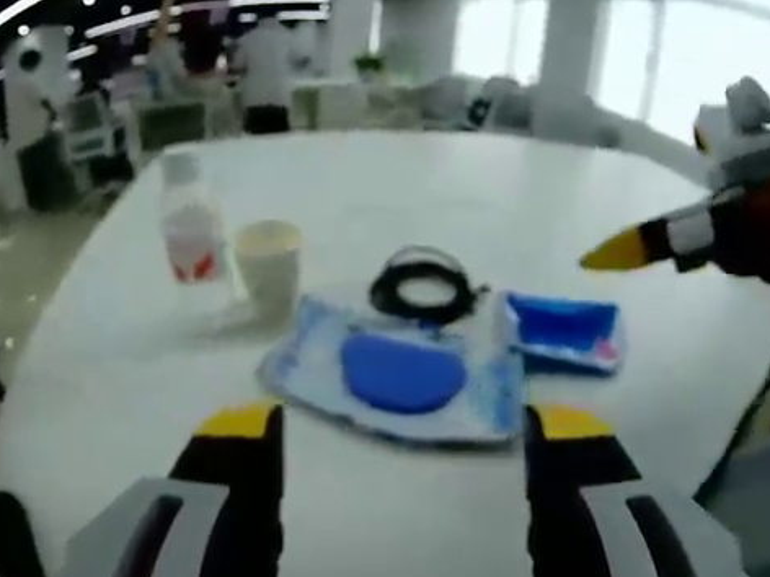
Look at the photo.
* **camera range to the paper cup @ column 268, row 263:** 285 millimetres
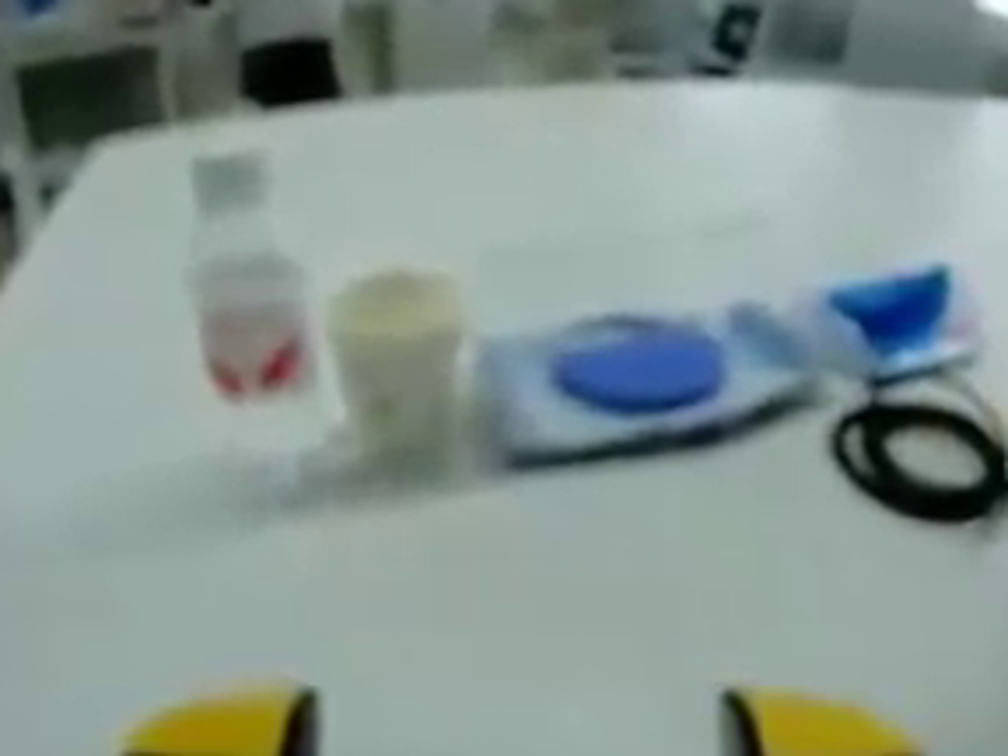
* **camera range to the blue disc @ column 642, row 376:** 436 millimetres
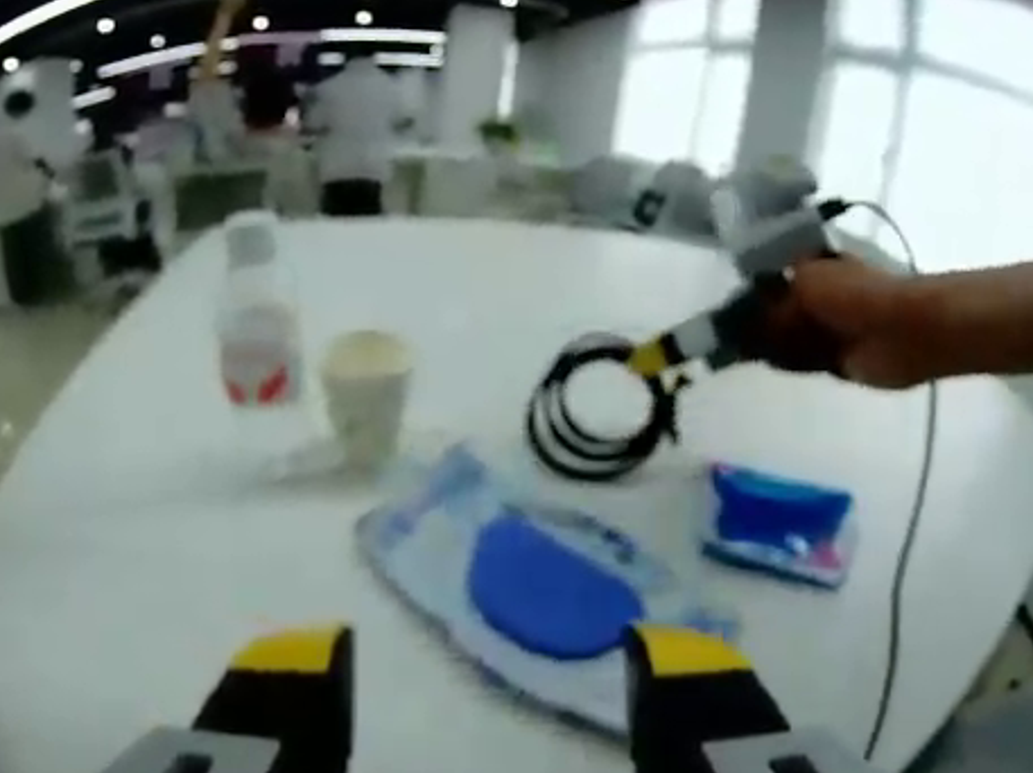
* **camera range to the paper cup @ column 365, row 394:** 292 millimetres
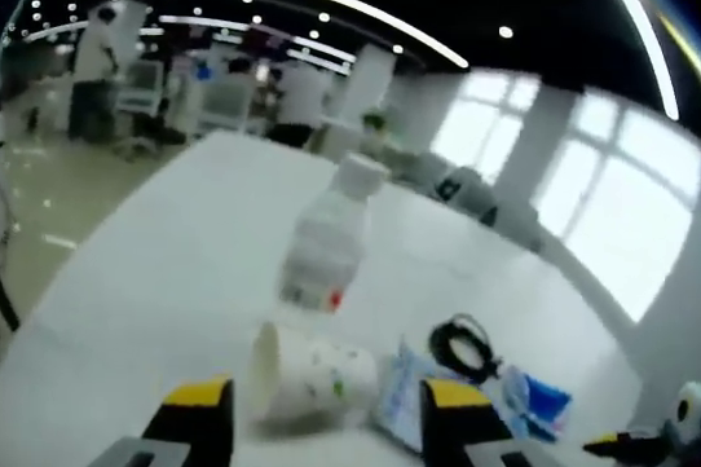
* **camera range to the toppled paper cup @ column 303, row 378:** 163 millimetres
